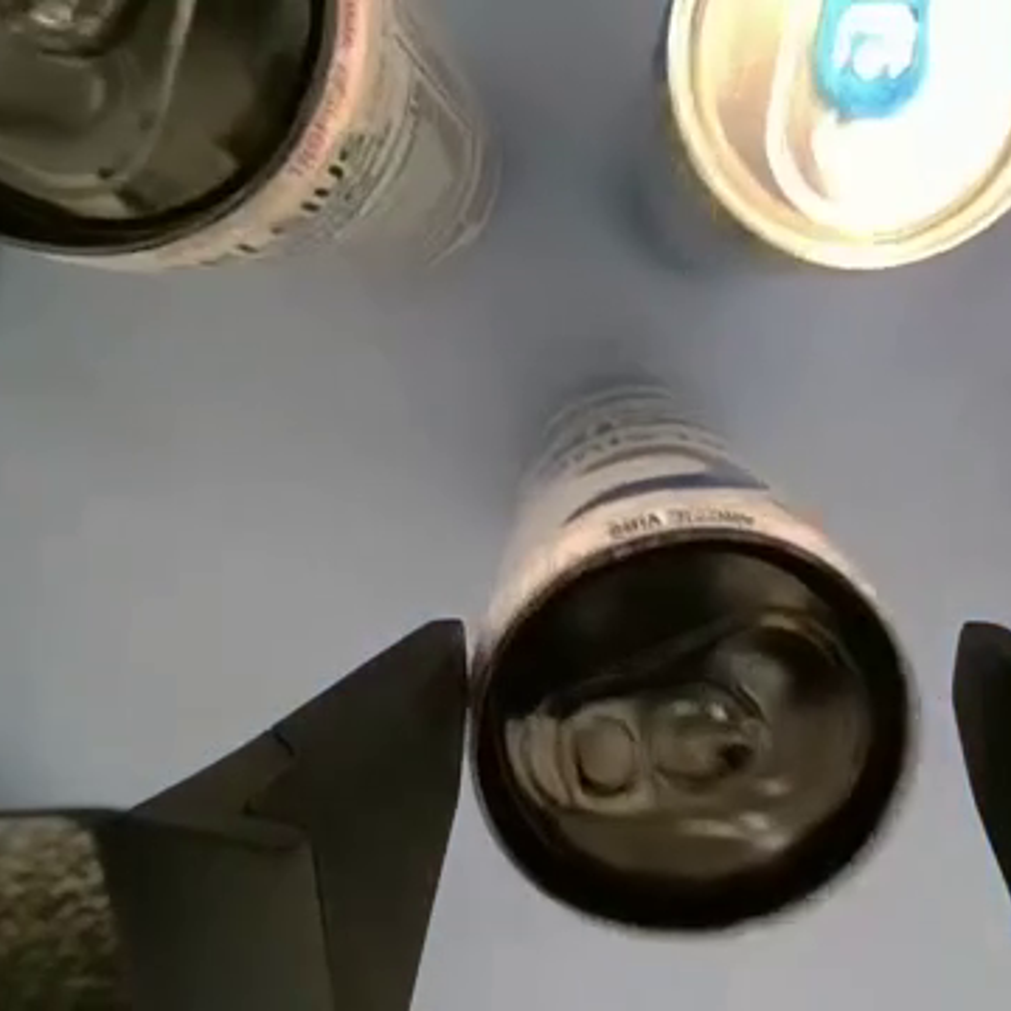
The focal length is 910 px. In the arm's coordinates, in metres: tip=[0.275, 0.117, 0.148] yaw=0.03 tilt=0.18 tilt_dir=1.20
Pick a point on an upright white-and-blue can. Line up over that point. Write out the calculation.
Upright white-and-blue can: pixel (697, 737)
Going straight down, the gripper lands at: (722, 664)
Error right in the picture ≈ -0.003 m
Error up in the picture ≈ -0.008 m
Picture right, in the arm's axes = (cos(yaw), sin(yaw)) = (cos(0.03), sin(0.03)) = (1.000, 0.030)
Picture up, in the arm's axes = (-sin(yaw), cos(yaw)) = (-0.030, 1.000)
Move = error right × picture right + error up × picture up = -0.003 × (1.000, 0.030) + (-0.008) × (-0.030, 1.000) = (-0.003, -0.008) m
Target = tip + move = (0.275, 0.117) + (-0.003, -0.008) = (0.272, 0.109) m
Distance to move = √((-0.003)² + (-0.008)²) = 0.009 m
Lined up before the move (within 0.02 m)? 0.009 < 0.02, so yes
